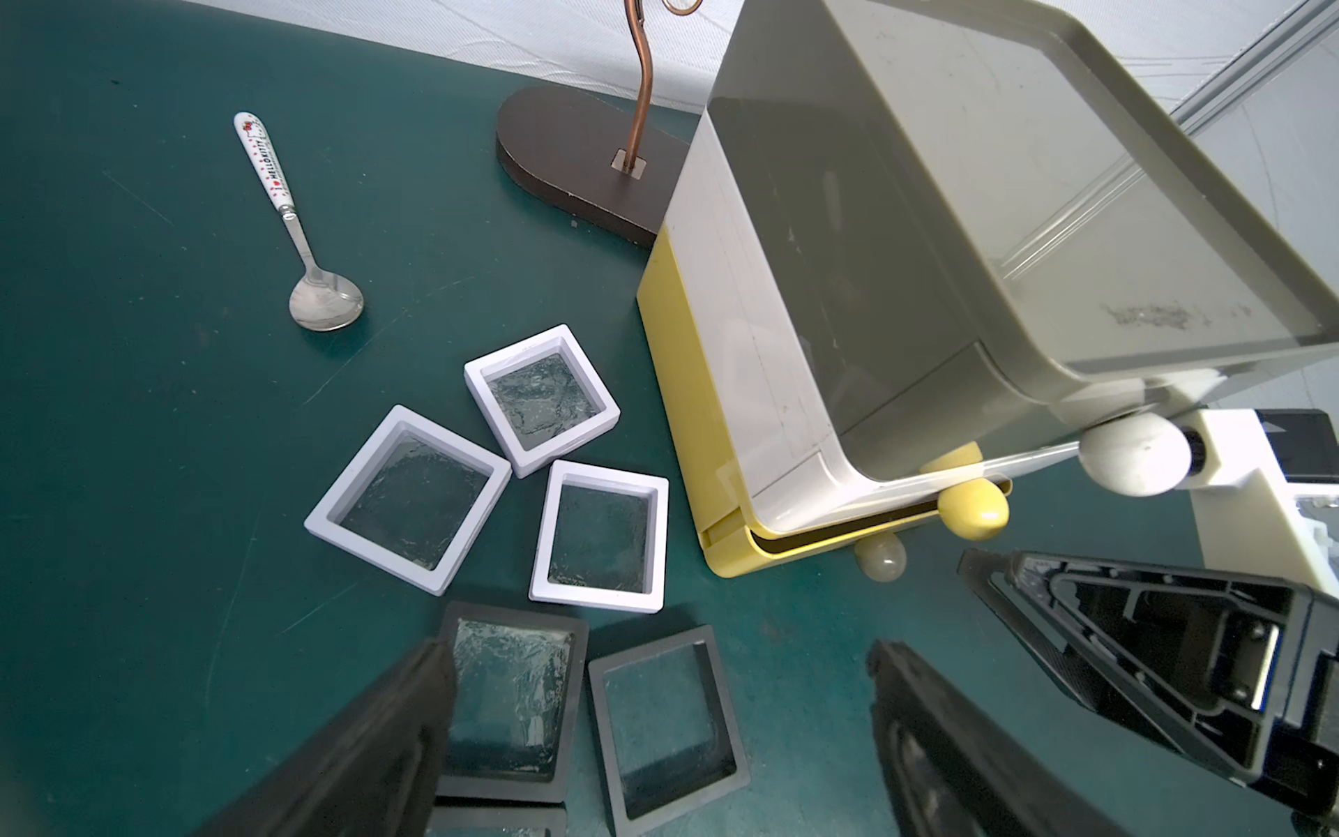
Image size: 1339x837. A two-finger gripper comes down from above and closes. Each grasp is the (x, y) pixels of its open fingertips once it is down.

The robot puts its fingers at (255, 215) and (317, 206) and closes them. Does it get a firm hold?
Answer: Yes

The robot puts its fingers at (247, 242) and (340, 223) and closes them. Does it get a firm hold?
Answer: Yes

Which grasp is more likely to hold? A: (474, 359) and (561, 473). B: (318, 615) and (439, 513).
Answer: B

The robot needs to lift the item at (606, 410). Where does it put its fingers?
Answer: [[404, 492], [455, 398]]

